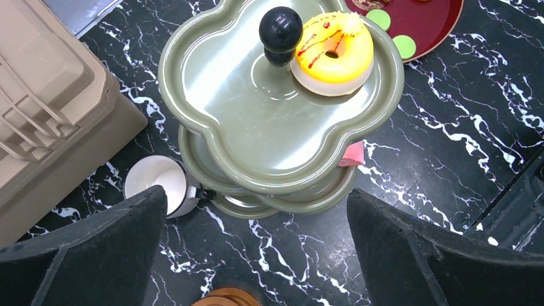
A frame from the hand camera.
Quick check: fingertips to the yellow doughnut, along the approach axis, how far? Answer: 137 mm.
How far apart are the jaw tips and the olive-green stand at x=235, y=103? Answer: 126 mm.
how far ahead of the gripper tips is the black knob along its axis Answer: 99 mm.
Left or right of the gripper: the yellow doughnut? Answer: Right.
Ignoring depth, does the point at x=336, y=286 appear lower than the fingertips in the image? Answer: Yes.
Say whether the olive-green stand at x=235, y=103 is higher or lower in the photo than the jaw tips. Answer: Higher.
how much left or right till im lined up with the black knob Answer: 15 mm to the right.
